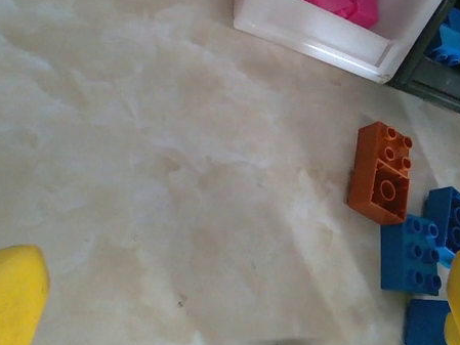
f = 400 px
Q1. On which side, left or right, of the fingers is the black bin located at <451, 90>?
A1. right

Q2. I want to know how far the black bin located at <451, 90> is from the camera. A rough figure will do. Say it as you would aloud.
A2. twelve inches

